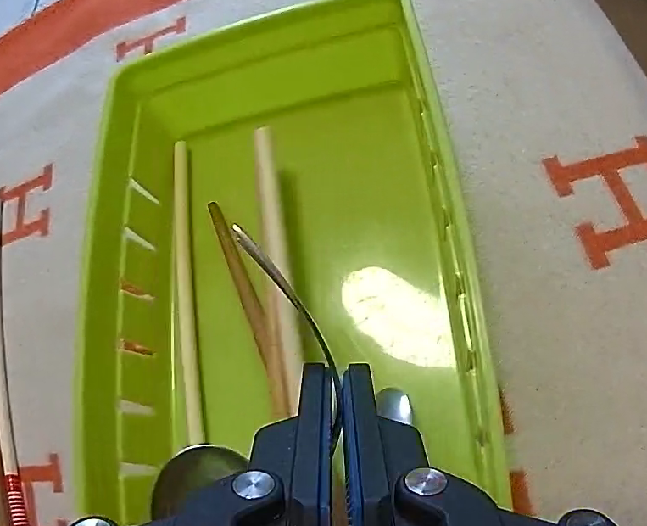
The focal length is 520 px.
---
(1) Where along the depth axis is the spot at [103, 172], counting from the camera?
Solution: The spot at [103, 172] sits about 17.0 centimetres away.
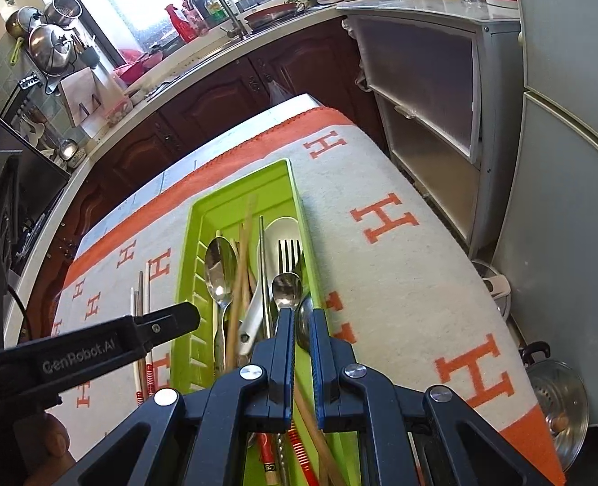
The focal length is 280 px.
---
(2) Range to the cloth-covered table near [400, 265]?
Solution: I'd say 20.1 centimetres.
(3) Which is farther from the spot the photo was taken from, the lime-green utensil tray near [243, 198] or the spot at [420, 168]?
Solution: The spot at [420, 168], it's more distant.
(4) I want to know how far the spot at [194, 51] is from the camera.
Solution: Maybe 110.1 centimetres.
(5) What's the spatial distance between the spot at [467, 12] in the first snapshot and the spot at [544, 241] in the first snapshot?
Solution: Just about 11.4 centimetres.
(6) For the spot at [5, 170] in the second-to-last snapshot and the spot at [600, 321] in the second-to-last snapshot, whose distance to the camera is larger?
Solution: The spot at [5, 170] in the second-to-last snapshot, it's more distant.
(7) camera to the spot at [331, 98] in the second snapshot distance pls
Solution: I'd say 94.6 centimetres.
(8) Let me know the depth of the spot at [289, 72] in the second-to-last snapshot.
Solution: 19.5 centimetres, roughly.
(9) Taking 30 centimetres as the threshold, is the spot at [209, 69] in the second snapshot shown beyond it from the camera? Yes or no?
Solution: yes
